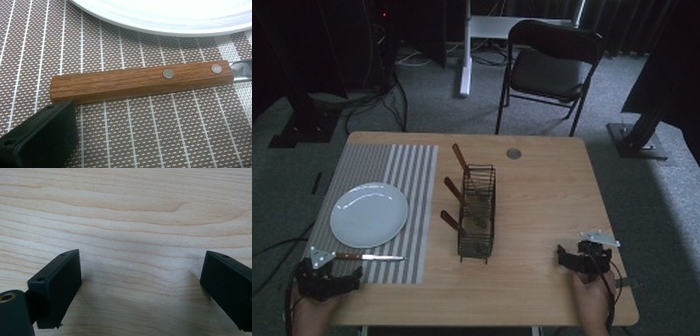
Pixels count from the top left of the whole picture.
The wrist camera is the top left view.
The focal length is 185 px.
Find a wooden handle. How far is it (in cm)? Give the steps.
Pixel: (140, 81)
Endpoints: (50, 91), (232, 74)
Size in pixels = √((232 - 50)² + (91 - 74)²) = 183 px
Physical size ≈ 9.9 cm
Depth = focal length · physical size / size in pixels = 185 · 9.9 / 183 = 10.0 cm
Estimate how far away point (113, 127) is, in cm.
9.9
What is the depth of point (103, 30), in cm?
12.9
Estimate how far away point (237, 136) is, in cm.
9.7
